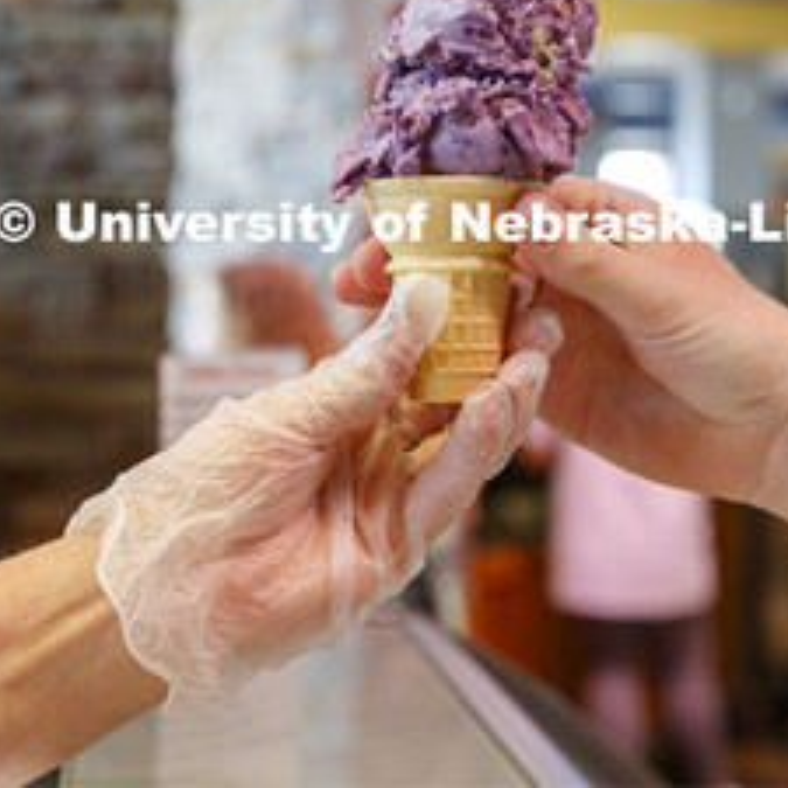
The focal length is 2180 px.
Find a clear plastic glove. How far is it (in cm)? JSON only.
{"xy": [302, 502], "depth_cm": 68.4}
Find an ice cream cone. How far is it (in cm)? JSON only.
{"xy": [457, 271], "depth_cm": 69.4}
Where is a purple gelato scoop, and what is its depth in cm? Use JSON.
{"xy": [478, 75], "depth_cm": 70.3}
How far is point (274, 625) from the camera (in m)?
0.681
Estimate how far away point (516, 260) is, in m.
0.703
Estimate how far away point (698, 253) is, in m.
0.712
